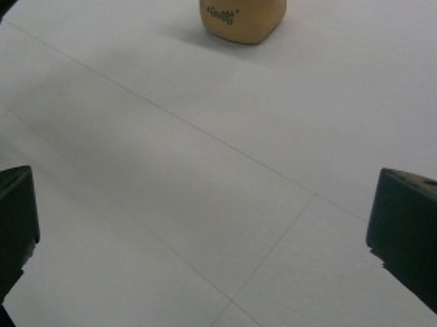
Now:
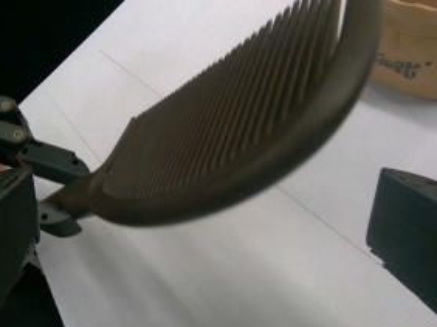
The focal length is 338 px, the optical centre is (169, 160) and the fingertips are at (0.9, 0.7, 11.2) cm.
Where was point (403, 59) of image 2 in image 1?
[224, 9]
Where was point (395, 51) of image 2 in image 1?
[220, 4]
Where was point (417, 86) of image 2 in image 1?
[235, 31]
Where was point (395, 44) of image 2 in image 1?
out of view
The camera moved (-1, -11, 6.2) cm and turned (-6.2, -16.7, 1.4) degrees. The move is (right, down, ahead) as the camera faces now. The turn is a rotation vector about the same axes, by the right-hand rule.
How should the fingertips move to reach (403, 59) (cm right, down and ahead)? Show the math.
Same point in image 1: (224, 9)
Lens distortion: small
Corrected for the turn = (224, 9) rotated by (6.2, 16.7, -1.4) degrees = (336, -58)
Shift in y = -58 - 59 = -117 px
Pixels from centre = -58 - 160 = -218 px
Depth = (focal length × move down - pixels from centre × move ahead) / shift = (338 × (-11) - (-218) × 6.2) / (-117) = (-3718 - (-1351.6)) / (-117) = -2366.4 / (-117) = 20.2 cm
Right of the camera = (x - centre x) × depth / focal length = (403 - 169) × 20.2 / 338 = 14.0 cm
Down from the camera = (y - centre y) × depth / focal length = (59 - 160) × 20.2 / 338 = -6.0 cm
Offset = (right, down, depth) - fingertips = (14.0, -6.0, 20.2) - (0.9, 0.7, 11.2) = (13.1, -6.7, 9.0) cm
Would the fingertips close on that exact spot? no
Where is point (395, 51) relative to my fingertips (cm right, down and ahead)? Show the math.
Same point in image 1: (220, 4)
Lens distortion: small
Corrected for the turn = (220, 4) rotated by (6.2, 16.7, -1.4) degrees = (331, -64)
Shift in y = -64 - 51 = -115 px
Pixels from centre = -64 - 160 = -224 px
Depth = (focal length × move down - pixels from centre × move ahead) / shift = (338 × (-11) - (-224) × 6.2) / (-115) = (-3718 - (-1388.8)) / (-115) = -2329.2 / (-115) = 20.3 cm
Right of the camera = (x - centre x) × depth / focal length = (395 - 169) × 20.3 / 338 = 13.6 cm
Down from the camera = (y - centre y) × depth / focal length = (51 - 160) × 20.3 / 338 = -6.5 cm
Offset = (right, down, depth) - fingertips = (13.6, -6.5, 20.3) - (0.9, 0.7, 11.2) = (12.7, -7.2, 9.1) cm
Would the fingertips close on that exact spot? no
